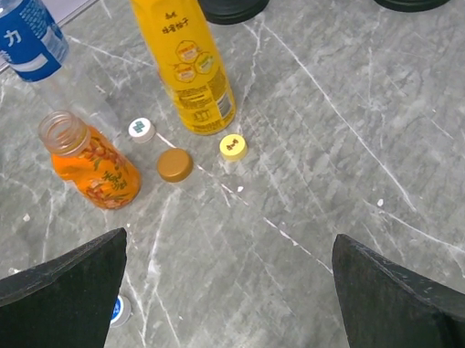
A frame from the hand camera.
Input: Suppose the gripper picks items starting from the bottom of the frame and working up. Which of the yellow bottle at column 164, row 5 or the small round yellow screw cap at column 233, row 144 does it pick second?
Options: the yellow bottle | the small round yellow screw cap
Output: the yellow bottle
Input: Rotating the picture 90 degrees counterclockwise, which would sit farther left, the small round yellow screw cap at column 233, row 144 or the yellow bottle at column 164, row 5?
Options: the small round yellow screw cap | the yellow bottle
Output: the yellow bottle
